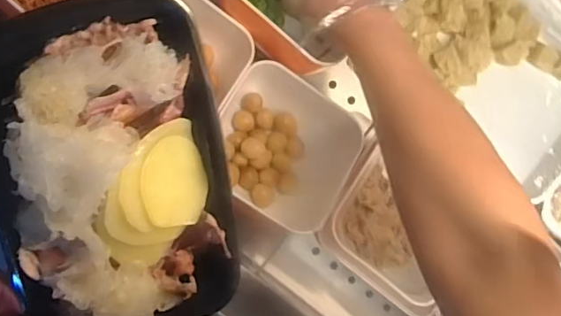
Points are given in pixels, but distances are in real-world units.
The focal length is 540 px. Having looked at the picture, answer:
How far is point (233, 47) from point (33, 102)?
335 mm

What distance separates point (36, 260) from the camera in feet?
1.067

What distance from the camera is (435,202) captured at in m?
0.419

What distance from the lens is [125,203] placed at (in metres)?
0.312

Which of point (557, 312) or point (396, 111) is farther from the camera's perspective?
point (396, 111)

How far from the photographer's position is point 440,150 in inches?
17.04

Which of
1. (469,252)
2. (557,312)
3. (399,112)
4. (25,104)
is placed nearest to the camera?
(25,104)

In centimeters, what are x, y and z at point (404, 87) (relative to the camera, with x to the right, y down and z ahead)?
(9.8, -5.7, 46.6)

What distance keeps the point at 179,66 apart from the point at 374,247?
399 millimetres

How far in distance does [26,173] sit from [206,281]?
5.34 inches

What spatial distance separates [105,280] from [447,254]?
242mm

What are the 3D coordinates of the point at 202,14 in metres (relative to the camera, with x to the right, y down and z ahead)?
(-0.085, -0.154, 0.585)

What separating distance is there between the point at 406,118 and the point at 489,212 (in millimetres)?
100

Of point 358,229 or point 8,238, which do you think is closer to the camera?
point 8,238

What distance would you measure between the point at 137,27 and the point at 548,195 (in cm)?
58.1

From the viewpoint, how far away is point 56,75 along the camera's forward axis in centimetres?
29.3

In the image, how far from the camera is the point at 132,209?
1.031ft

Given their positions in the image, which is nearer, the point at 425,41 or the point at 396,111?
the point at 396,111

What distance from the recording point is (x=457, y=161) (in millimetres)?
424

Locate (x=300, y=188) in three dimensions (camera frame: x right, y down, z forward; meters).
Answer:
(0.023, 0.038, 0.685)

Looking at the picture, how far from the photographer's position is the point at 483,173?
415 mm

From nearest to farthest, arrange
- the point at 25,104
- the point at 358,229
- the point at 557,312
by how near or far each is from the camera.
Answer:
the point at 25,104 → the point at 557,312 → the point at 358,229

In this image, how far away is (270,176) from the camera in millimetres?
639
